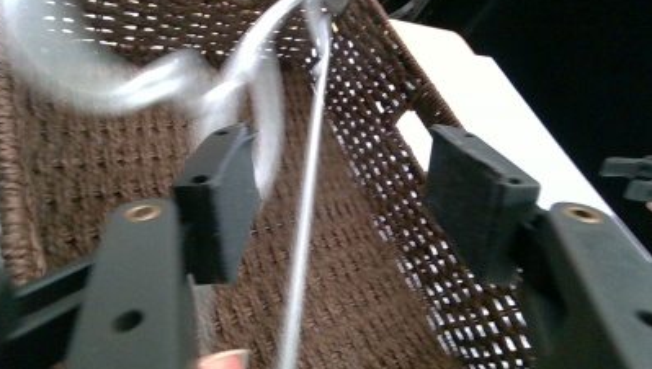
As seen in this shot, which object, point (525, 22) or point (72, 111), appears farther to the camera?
point (525, 22)

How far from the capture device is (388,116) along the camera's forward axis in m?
0.319

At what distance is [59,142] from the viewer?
0.751ft

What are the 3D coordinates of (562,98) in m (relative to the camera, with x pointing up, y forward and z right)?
(0.319, 1.317, 0.880)

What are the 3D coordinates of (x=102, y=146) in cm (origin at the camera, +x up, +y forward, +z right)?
(2.6, 24.1, -15.4)

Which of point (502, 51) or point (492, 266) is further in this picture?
point (502, 51)

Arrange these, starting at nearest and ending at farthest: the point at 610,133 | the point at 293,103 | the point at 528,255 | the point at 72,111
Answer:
1. the point at 528,255
2. the point at 72,111
3. the point at 293,103
4. the point at 610,133

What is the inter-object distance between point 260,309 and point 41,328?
184mm

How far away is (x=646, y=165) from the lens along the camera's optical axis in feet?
1.525

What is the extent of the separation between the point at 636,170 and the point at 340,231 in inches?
17.12

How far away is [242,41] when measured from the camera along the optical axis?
341 millimetres

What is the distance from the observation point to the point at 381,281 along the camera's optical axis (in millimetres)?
299

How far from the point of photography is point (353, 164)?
0.353 meters

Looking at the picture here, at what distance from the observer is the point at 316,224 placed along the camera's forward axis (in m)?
0.296

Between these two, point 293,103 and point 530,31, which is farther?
point 530,31

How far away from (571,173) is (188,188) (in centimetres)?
74.8

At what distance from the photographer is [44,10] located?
25.0 centimetres

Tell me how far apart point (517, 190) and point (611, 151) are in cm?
146.2

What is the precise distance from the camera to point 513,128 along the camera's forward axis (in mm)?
625

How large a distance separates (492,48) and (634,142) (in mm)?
650

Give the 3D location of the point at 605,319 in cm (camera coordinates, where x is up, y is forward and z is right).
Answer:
(-2.0, 5.3, 4.2)

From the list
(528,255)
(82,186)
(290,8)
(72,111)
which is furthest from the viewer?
(290,8)

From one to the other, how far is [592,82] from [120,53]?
4.841 ft
